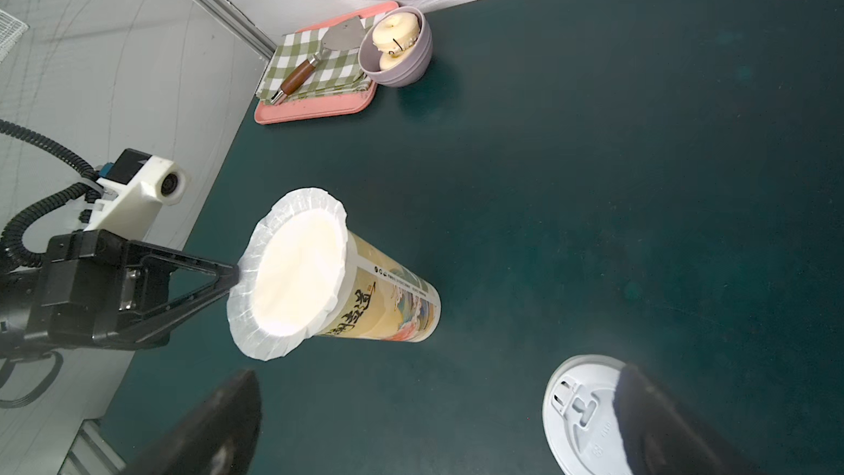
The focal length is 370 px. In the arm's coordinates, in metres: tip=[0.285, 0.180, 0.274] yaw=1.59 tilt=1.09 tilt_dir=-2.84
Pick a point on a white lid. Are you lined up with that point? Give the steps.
White lid: pixel (262, 343)
Going straight down, the gripper lands at: (578, 420)
Gap right in the picture ≈ -0.167 m
Gap up in the picture ≈ 0.038 m
Picture right, in the arm's axes = (cos(yaw), sin(yaw)) = (cos(1.59), sin(1.59)) = (-0.019, 1.000)
Picture up, in the arm's axes = (-sin(yaw), cos(yaw)) = (-1.000, -0.019)
Move = gap right · picture right + gap up · picture up = -0.167 · (-0.019, 1.000) + 0.038 · (-1.000, -0.019) = (-0.035, -0.168) m
New position = tip + move = (0.285, 0.180) + (-0.035, -0.168) = (0.250, 0.012) m
Length of the move = √((-0.035)² + (-0.168)²) = 0.172 m
Lined up (within 0.02 m)? 0.172 ≥ 0.02, so no
